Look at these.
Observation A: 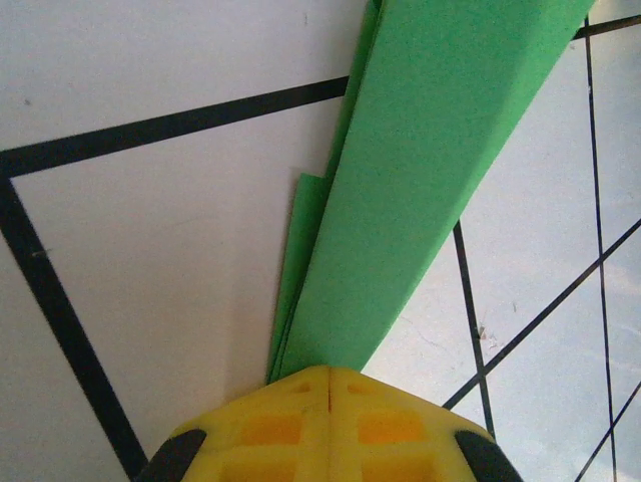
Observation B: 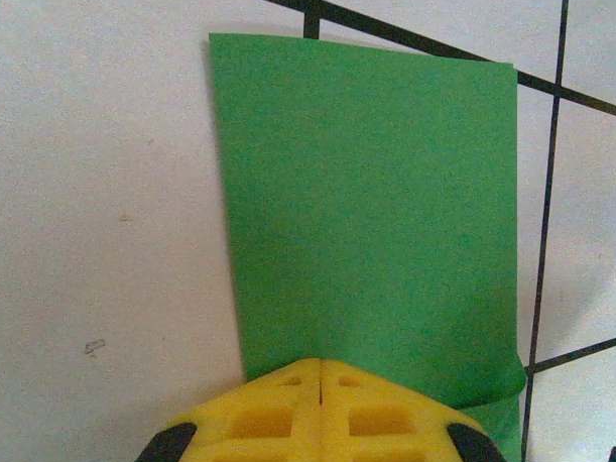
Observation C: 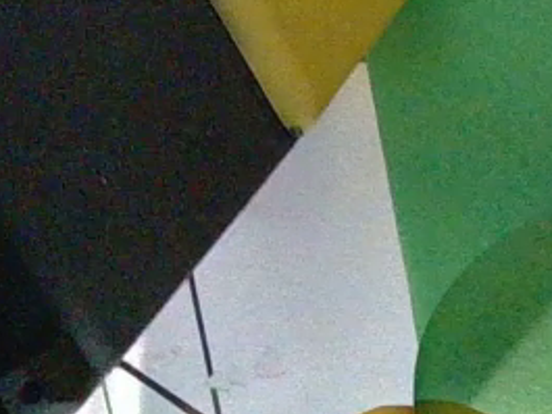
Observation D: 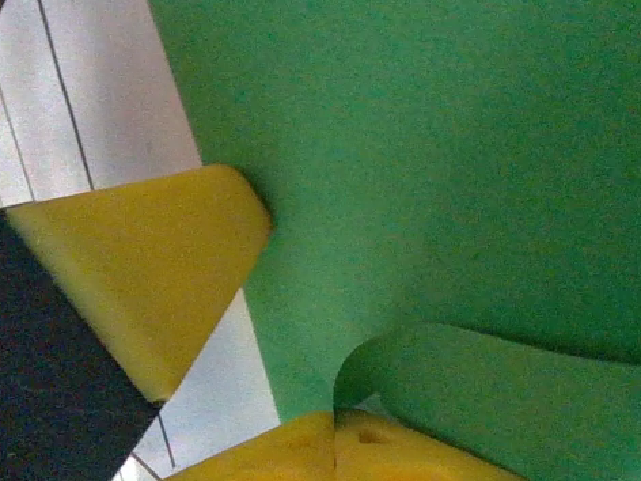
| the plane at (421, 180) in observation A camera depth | 84 millimeters |
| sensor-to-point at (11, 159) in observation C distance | 90 millimeters |
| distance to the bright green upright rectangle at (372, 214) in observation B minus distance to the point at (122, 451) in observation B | 26 millimeters |
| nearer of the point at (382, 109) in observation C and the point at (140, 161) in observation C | the point at (140, 161) in observation C |
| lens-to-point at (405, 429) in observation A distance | 71 millimeters |
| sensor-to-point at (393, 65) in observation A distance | 78 millimeters |
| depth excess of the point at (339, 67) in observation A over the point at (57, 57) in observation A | 30 millimeters |
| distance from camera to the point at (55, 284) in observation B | 66 millimeters |
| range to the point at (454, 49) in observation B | 109 millimeters |
